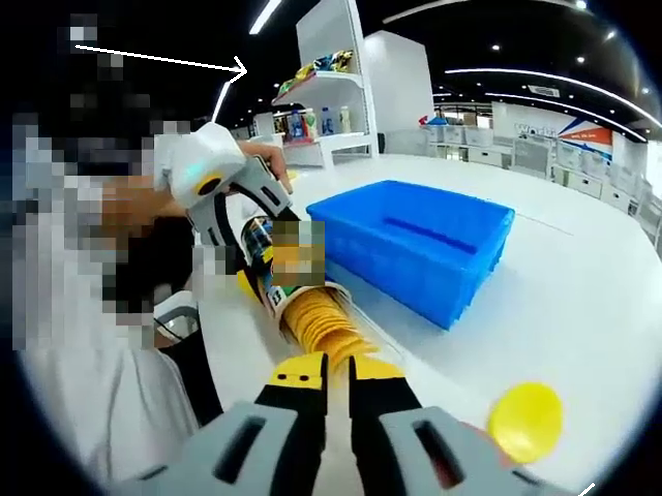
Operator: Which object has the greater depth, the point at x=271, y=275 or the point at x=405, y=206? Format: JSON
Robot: {"answer": "point at x=405, y=206"}
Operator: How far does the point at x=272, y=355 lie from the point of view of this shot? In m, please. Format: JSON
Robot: {"answer_m": 0.176}
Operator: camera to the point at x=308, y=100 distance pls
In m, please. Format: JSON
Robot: {"answer_m": 1.267}
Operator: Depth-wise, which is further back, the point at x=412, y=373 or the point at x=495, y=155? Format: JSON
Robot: {"answer": "point at x=495, y=155"}
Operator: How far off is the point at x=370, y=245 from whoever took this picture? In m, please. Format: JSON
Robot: {"answer_m": 0.209}
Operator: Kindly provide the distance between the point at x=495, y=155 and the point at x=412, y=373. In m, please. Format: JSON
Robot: {"answer_m": 2.390}
